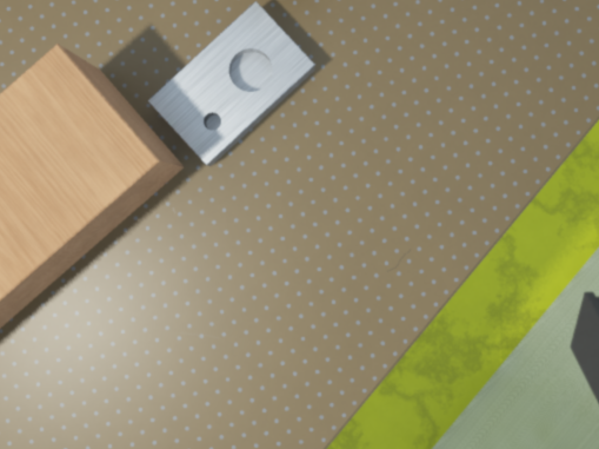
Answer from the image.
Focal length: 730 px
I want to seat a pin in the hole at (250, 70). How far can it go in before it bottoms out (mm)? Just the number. 12
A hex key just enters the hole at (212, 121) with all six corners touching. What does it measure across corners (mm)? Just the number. 11
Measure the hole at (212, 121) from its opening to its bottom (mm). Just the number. 15
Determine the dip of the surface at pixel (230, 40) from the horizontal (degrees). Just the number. 0
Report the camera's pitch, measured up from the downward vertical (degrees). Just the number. 2
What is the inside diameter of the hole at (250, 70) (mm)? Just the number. 27
